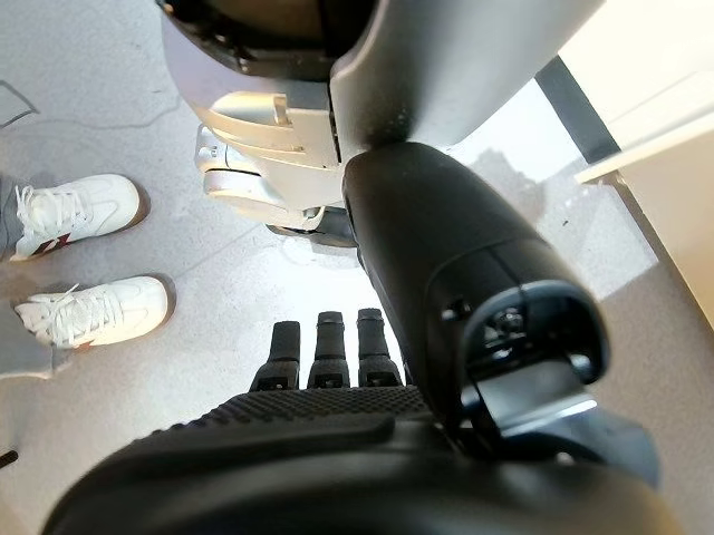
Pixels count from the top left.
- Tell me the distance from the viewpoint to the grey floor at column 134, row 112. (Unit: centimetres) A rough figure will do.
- Roughly 74 centimetres from the viewpoint.
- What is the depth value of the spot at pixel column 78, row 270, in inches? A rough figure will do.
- That's 29 inches.
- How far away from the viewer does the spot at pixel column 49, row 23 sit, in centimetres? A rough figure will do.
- 75 centimetres.
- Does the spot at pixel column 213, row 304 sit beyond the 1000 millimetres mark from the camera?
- no
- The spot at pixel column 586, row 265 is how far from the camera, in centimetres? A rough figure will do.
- Depth: 80 centimetres.
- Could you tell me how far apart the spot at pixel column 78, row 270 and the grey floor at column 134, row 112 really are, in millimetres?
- roughly 364 millimetres
